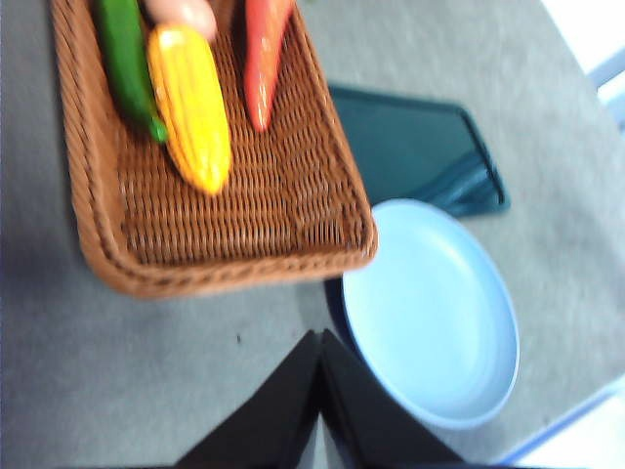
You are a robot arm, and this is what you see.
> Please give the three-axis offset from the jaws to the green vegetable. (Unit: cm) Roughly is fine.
The green vegetable is 13 centimetres left, 7 centimetres up and 23 centimetres forward.
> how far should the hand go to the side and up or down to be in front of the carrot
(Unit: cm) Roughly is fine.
Needs 5 centimetres left and 8 centimetres up to point at the carrot.
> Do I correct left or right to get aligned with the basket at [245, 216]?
My answer: left.
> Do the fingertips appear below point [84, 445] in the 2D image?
No.
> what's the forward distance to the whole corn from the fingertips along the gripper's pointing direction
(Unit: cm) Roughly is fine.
21 centimetres ahead.
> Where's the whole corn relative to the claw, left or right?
Pretty sure it's left.
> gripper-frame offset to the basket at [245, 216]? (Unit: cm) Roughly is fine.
The TCP reaches the basket at [245, 216] after a tool-frame translation of 6 centimetres left, 4 centimetres down and 22 centimetres forward.
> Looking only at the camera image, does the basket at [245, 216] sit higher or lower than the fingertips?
In the camera image, the basket at [245, 216] appears higher than the fingertips.
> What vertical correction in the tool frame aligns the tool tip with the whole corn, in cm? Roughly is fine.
Estimate: 5 centimetres up.
